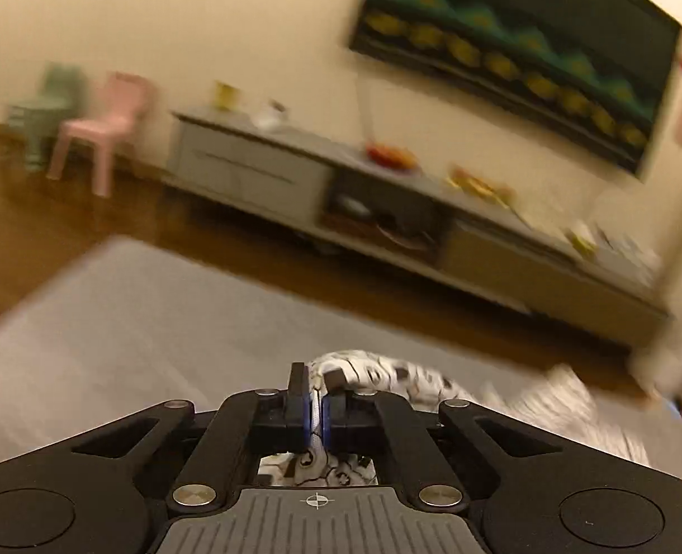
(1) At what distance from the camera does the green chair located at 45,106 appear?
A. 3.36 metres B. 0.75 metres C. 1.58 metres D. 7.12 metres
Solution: C.
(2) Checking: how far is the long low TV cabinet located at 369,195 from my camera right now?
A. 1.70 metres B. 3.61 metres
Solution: A.
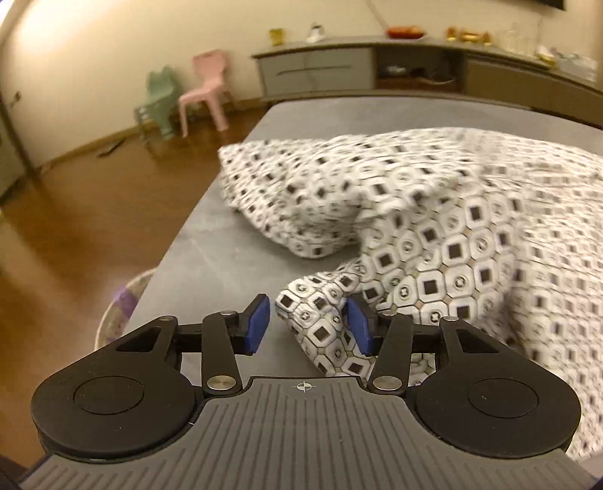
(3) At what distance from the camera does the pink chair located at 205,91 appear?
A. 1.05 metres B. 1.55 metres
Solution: B.
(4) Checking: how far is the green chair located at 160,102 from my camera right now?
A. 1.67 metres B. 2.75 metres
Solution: A.
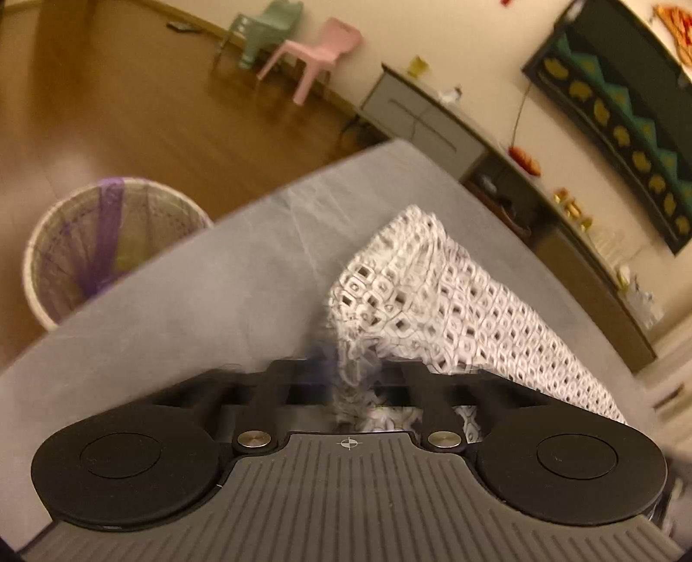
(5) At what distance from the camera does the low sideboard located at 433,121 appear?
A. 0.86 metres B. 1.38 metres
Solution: B.
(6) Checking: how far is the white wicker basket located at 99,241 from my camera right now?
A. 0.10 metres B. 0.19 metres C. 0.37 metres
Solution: C.
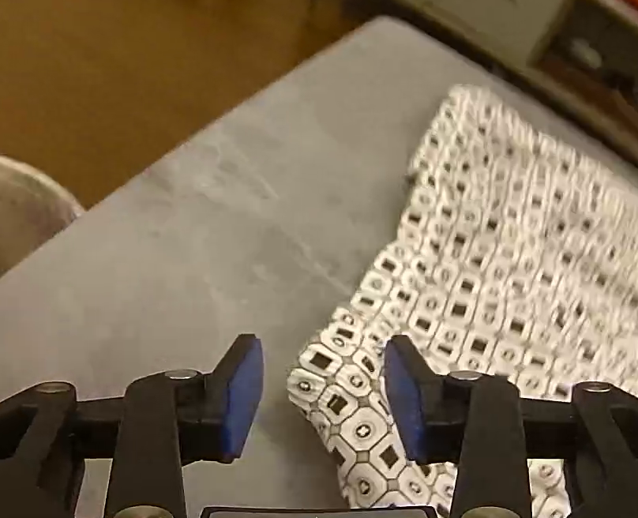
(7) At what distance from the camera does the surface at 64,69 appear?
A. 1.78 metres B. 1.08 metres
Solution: B.
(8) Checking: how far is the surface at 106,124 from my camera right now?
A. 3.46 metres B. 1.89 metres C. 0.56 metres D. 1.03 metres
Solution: D.
